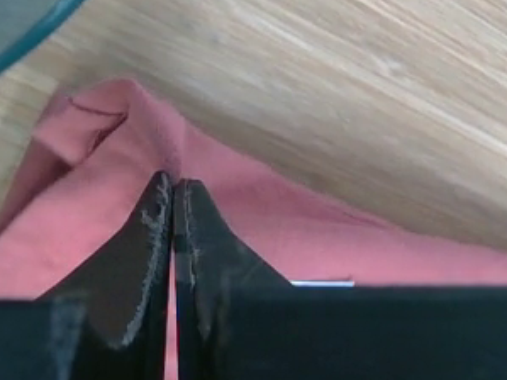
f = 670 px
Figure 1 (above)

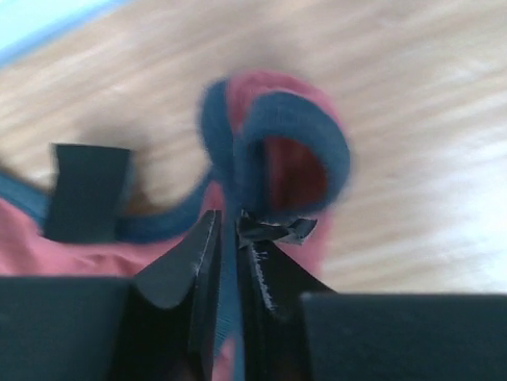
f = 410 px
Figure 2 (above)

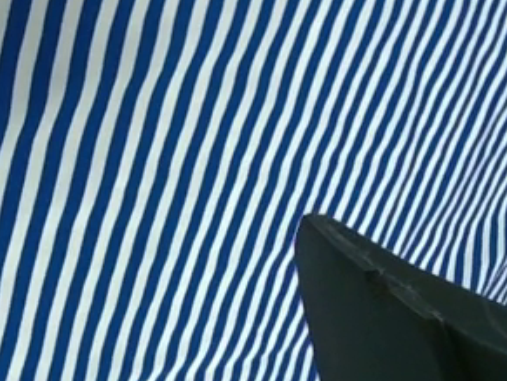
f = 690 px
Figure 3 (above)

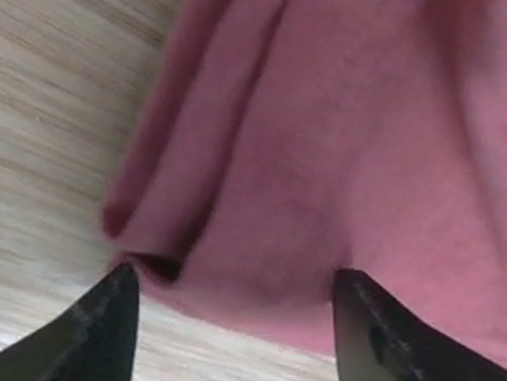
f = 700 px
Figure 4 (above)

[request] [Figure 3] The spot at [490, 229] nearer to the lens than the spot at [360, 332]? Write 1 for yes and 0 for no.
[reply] 0
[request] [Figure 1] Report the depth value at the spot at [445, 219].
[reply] That's 26.0 centimeters.
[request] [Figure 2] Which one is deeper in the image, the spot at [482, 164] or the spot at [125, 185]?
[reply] The spot at [125, 185] is further away.
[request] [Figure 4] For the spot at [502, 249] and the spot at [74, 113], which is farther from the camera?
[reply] The spot at [502, 249], I'd say.
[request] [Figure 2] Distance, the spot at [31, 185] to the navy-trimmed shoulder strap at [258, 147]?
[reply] roughly 13.0 centimeters
